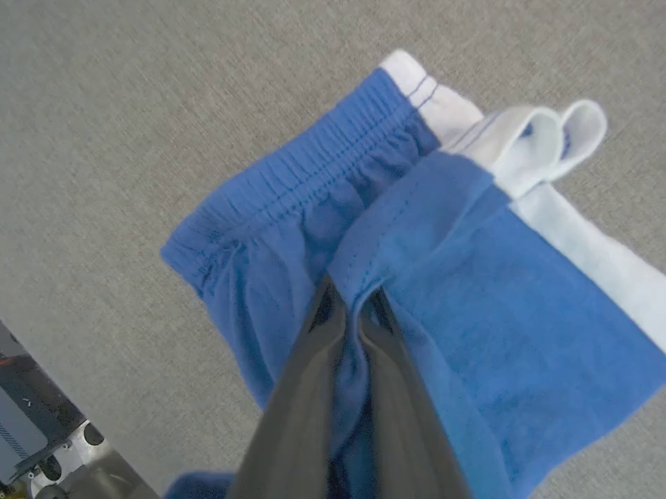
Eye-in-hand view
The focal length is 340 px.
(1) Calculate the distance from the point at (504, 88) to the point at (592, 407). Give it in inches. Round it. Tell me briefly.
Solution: Measured point to point, the point at (504, 88) and the point at (592, 407) are 5 in apart.
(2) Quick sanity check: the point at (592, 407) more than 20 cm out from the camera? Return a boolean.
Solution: false
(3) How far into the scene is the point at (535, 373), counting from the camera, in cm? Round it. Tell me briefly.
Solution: The distance from the camera to the point at (535, 373) is 13 cm.
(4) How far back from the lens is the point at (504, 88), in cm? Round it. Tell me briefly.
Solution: Along the camera's viewing axis, the point at (504, 88) is 14 cm out.
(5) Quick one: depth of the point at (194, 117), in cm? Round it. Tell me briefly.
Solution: The distance between the lens and the point at (194, 117) is 15 cm.
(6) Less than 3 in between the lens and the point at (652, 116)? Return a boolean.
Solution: false
